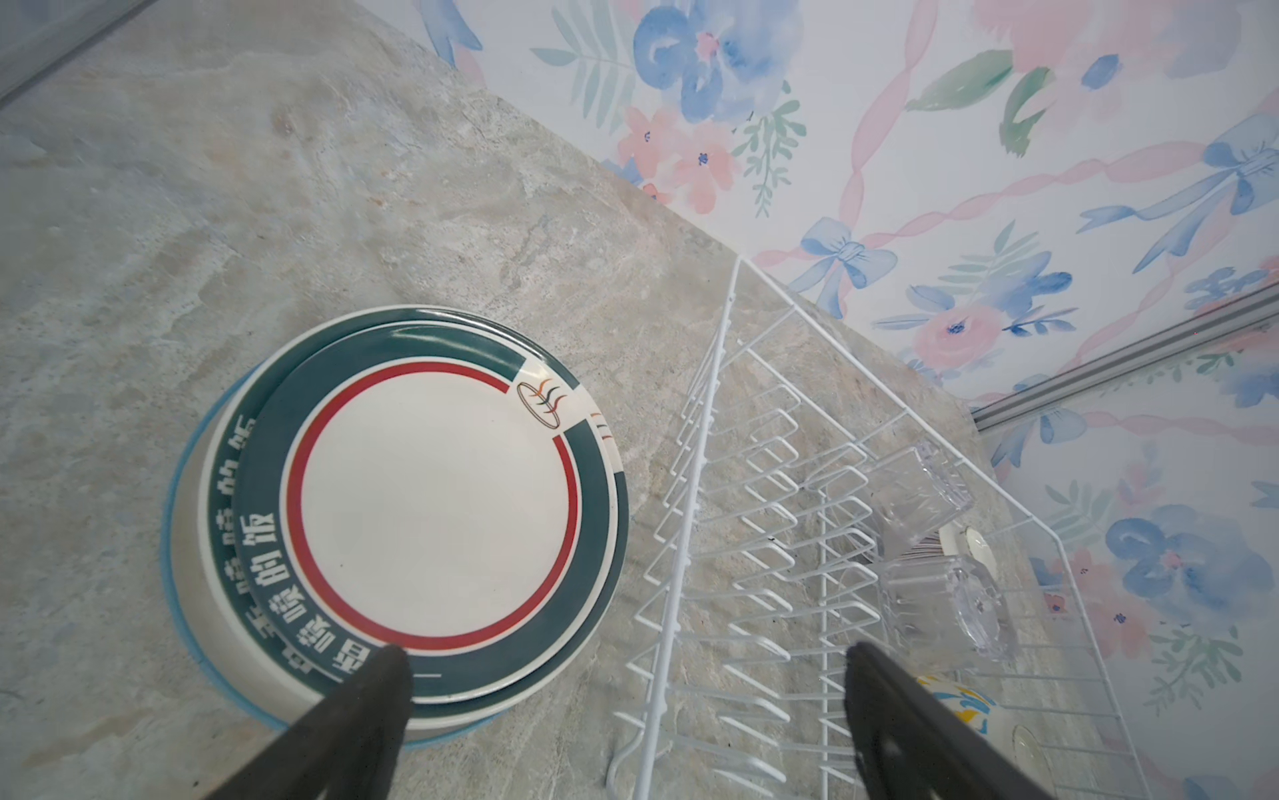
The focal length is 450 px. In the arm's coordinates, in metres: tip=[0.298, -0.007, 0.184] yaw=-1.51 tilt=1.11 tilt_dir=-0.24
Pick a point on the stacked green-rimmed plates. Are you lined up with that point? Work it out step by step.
Stacked green-rimmed plates: pixel (437, 505)
Going straight down, the gripper lands at: (460, 692)
Gap right in the picture ~ -0.021 m
Gap up in the picture ~ 0.085 m
Picture right, in the arm's axes = (cos(yaw), sin(yaw)) = (cos(-1.51), sin(-1.51)) = (0.061, -0.998)
Picture up, in the arm's axes = (-sin(yaw), cos(yaw)) = (0.998, 0.061)
Move = gap right * picture right + gap up * picture up = -0.021 * (0.061, -0.998) + 0.085 * (0.998, 0.061) = (0.084, 0.026) m
Goal = tip + move = (0.298, -0.007) + (0.084, 0.026) = (0.382, 0.019) m
Length of the move = sqrt(0.084**2 + 0.026**2) = 0.088 m
Lined up (within 0.02 m)? 0.088 >= 0.02, so no
